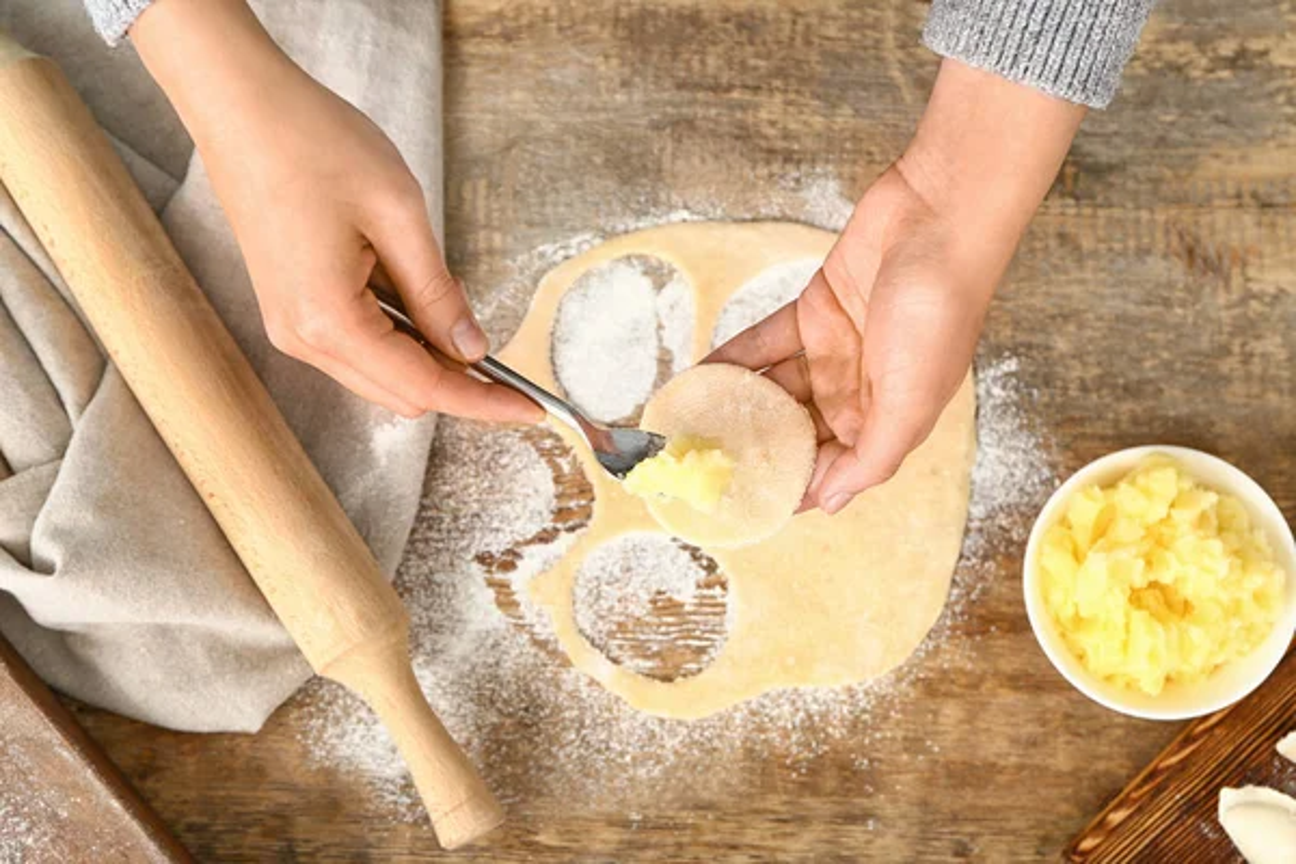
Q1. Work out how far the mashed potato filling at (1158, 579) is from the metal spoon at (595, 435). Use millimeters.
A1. 271 millimeters.

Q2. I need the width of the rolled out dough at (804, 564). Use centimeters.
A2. 23.7 centimeters.

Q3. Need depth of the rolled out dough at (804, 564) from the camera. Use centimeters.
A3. 90.7 centimeters.

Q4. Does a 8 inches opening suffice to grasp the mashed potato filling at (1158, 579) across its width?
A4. Yes.

